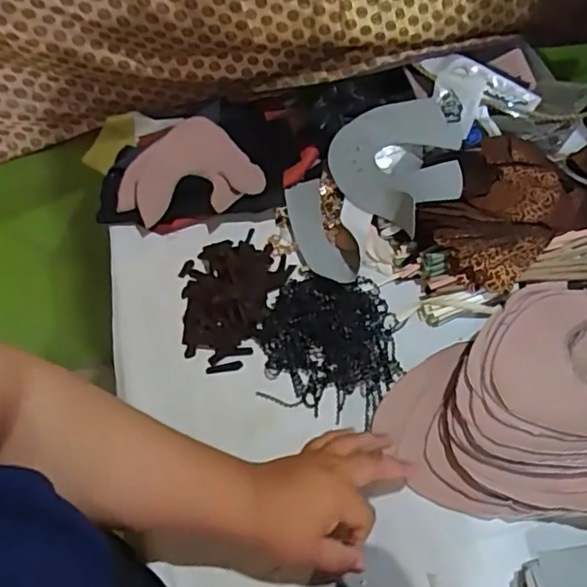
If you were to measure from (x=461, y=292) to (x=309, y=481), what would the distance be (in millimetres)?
290

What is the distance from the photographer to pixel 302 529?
19.80 inches

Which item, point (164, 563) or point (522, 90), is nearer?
point (164, 563)

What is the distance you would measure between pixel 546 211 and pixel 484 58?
0.309 metres

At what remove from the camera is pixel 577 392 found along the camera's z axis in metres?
0.581

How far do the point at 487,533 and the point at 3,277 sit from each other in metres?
1.076

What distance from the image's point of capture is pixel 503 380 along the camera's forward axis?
0.579 m

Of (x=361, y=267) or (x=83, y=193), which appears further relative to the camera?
(x=83, y=193)

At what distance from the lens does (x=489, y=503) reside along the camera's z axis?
564 mm

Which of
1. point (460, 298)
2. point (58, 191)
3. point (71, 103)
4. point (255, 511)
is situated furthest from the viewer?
point (58, 191)

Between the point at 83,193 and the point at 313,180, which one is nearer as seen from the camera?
the point at 313,180

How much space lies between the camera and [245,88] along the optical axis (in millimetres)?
874

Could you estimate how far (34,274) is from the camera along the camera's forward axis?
125.4 cm

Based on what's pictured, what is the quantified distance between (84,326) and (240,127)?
0.688 meters

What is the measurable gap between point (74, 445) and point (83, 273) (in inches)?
35.22

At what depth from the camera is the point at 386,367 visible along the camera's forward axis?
658 millimetres

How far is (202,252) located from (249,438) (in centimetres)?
24.5

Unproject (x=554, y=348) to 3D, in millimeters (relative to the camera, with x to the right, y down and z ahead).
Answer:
(273, 56, 608)

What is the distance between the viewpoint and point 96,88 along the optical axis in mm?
858

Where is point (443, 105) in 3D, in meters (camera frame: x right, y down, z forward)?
(0.213, -0.268, 0.796)

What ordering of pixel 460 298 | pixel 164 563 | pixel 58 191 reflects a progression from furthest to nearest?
pixel 58 191 > pixel 460 298 > pixel 164 563

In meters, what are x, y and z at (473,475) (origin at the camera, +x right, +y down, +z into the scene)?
(0.173, 0.172, 0.573)

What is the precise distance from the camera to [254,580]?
55.4cm
